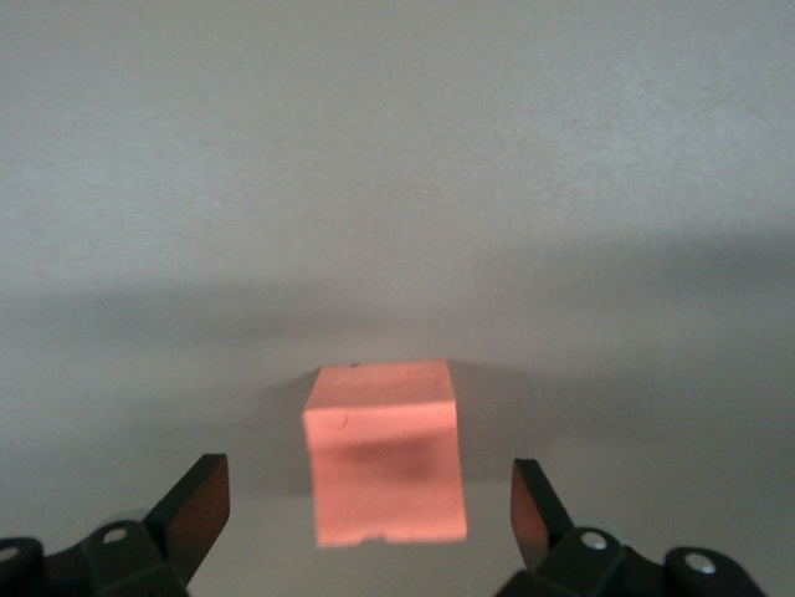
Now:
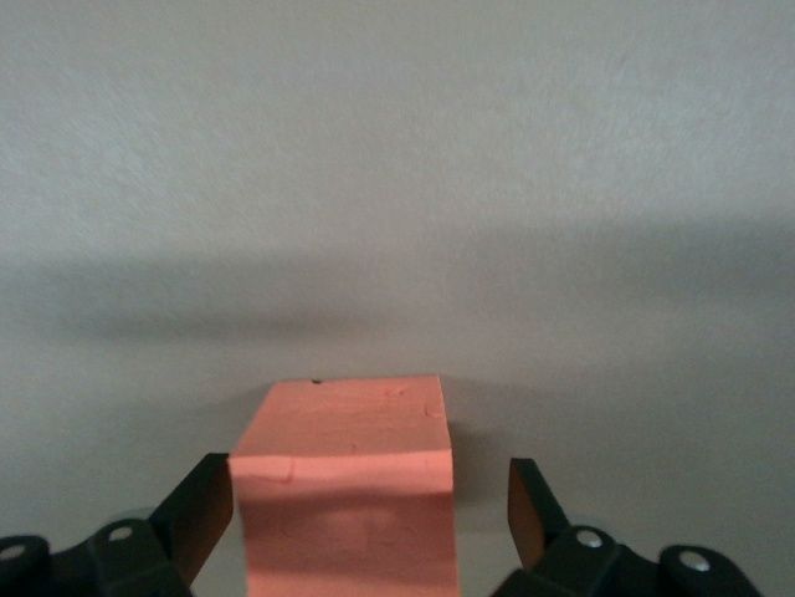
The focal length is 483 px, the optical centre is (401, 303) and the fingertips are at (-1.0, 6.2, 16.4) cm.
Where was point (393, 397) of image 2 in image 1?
[412, 373]
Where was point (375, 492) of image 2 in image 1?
[402, 434]
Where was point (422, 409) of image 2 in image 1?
[434, 381]
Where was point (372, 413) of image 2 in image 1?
[397, 384]
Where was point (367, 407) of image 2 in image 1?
[393, 380]
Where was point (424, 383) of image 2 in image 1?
[434, 364]
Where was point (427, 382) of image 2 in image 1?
[437, 363]
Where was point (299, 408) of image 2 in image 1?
[344, 382]
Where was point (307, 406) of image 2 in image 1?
[349, 380]
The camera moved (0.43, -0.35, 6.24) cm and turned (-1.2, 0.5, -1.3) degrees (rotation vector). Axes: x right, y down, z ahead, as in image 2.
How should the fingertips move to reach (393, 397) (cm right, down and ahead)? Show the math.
Match in image 1: (412, 373)
Lens distortion: small
Without the rotation = (412, 373) rotated by (1.2, -0.5, 1.3) degrees = (406, 363)
Disparity in y = 363 - 397 = -34 px
Pixels from centre = 363 - 303 = 60 px
Depth = (focal length · move down - pixels from centre · move ahead) / disparity = (483 · (-0.35) - 60 · 6.24) / (-34) = (-169.05 - 374.4) / (-34) = -543.45 / (-34) = 16.0 cm
Right of the camera = (x - centre x) · depth / focal length = (393 - 401) · 16.0 / 483 = -0.3 cm
Down from the camera = (y - centre y) · depth / focal length = (397 - 303) · 16.0 / 483 = 3.1 cm
From the fingertips = (right, down, depth) - fingertips = (-0.3, 3.1, 16.0) - (-1.0, 6.2, 16.4) = (0.7, -3.1, -0.4) cm
Between the fingers? no
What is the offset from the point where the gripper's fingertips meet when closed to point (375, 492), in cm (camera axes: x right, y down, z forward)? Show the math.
Match in image 1: (402, 434)
Lens distortion: small
Without the rotation = (402, 434) rotated by (1.2, -0.5, 1.3) degrees = (395, 423)
Disparity in y = 423 - 492 = -69 px
Pixels from centre = 423 - 303 = 120 px
Depth = (focal length · move down - pixels from centre · move ahead) / disparity = (483 · (-0.35) - 120 · 6.24) / (-69) = (-169.05 - 748.8) / (-69) = -917.85 / (-69) = 13.3 cm
Right of the camera = (x - centre x) · depth / focal length = (375 - 401) · 13.3 / 483 = -0.7 cm
Down from the camera = (y - centre y) · depth / focal length = (492 - 303) · 13.3 / 483 = 5.2 cm
From the fingertips = (right, down, depth) - fingertips = (-0.7, 5.2, 13.3) - (-1.0, 6.2, 16.4) = (0.3, -1.0, -3.1) cm
Between the fingers? maybe
